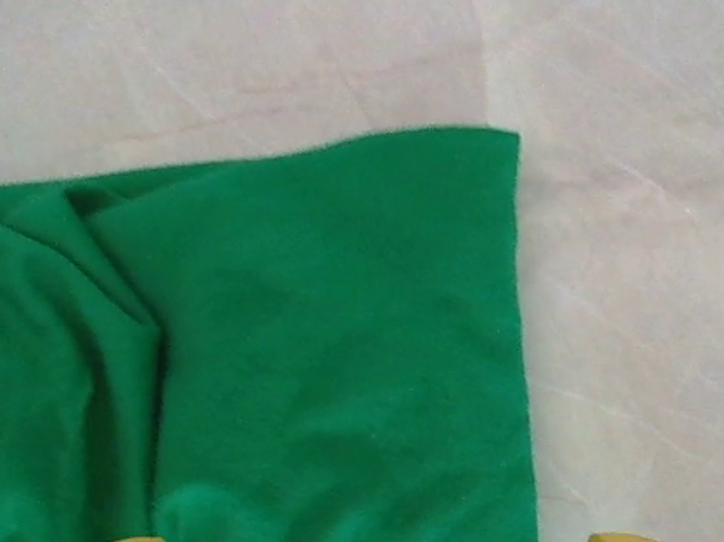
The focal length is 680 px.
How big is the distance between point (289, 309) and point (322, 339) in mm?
11

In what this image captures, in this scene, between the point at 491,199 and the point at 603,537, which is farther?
the point at 491,199

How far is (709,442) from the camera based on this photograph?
0.17 metres

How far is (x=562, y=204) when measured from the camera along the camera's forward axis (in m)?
0.18

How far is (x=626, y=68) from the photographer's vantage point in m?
0.17

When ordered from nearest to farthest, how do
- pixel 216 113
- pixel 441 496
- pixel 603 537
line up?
pixel 603 537 → pixel 441 496 → pixel 216 113

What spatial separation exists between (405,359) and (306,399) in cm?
2.7

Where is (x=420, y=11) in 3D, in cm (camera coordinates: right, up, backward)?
(1.6, 6.9, -18.6)

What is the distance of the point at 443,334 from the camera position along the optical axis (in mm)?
171

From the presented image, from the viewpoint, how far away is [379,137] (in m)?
0.18

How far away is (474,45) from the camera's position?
0.18 metres

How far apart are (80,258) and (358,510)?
99 millimetres

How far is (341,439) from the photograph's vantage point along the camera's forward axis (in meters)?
0.17

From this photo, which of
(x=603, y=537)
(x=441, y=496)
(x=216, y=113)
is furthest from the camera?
(x=216, y=113)

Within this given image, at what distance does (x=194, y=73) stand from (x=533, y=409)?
0.13m

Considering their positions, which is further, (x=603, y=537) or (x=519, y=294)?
(x=519, y=294)

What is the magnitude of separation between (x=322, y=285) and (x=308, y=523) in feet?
0.20

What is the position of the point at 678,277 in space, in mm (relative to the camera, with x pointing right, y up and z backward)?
(80, -2, -171)

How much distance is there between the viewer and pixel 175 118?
20.0 cm

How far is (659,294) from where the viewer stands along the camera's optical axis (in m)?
0.17

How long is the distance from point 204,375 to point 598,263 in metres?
0.11

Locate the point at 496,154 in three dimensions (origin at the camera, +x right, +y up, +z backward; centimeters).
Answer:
(3.4, 2.9, -17.1)
